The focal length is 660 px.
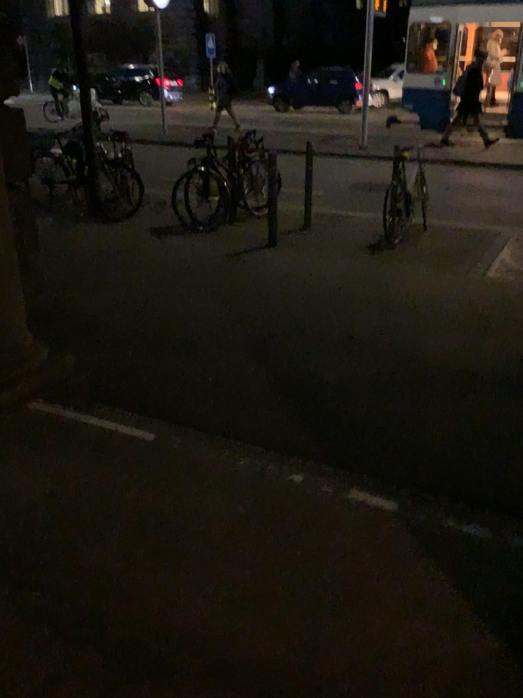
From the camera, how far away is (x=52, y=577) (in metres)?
2.05

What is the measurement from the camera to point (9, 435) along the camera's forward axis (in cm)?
284

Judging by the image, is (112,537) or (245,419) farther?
(245,419)

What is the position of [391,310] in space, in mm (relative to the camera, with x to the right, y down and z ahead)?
(971, -287, 4904)

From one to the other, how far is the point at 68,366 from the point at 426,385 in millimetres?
1966

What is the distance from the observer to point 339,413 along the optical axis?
11.2 feet

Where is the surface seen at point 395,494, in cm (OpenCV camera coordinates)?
(52, 56, 258)

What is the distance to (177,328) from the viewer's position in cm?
448

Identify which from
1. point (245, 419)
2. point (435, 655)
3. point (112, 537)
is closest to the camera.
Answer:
point (435, 655)

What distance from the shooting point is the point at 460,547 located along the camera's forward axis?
222 centimetres

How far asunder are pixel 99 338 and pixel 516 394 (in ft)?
8.40

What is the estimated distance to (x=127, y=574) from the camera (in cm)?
207

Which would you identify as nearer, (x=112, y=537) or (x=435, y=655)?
(x=435, y=655)

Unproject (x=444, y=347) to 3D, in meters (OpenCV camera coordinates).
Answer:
(1.18, -0.01, 4.26)

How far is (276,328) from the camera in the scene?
4.51 m

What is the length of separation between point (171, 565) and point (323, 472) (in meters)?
0.82

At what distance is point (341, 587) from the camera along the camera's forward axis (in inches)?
79.8

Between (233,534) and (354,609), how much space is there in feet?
1.65

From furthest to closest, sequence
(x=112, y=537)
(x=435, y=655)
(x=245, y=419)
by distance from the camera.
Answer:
1. (x=245, y=419)
2. (x=112, y=537)
3. (x=435, y=655)

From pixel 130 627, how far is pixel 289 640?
45 centimetres

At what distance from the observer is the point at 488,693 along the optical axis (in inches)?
66.1

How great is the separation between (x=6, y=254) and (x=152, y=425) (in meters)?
1.03
